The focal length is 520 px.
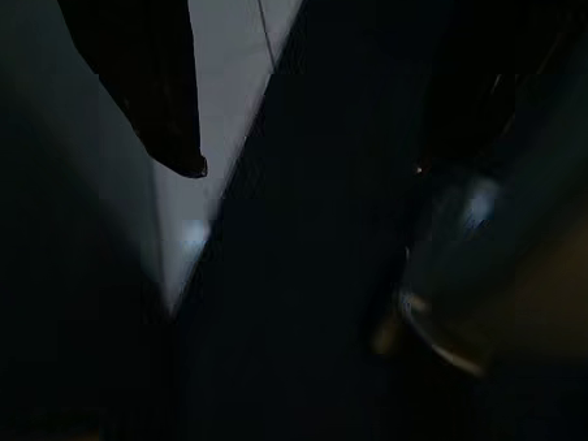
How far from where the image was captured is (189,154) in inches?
4.02

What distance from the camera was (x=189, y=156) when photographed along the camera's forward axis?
10.3 centimetres

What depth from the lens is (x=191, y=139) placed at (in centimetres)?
9.9

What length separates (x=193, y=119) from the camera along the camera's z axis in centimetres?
9.5

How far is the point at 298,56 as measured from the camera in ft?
2.471

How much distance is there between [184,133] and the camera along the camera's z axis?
0.094 meters
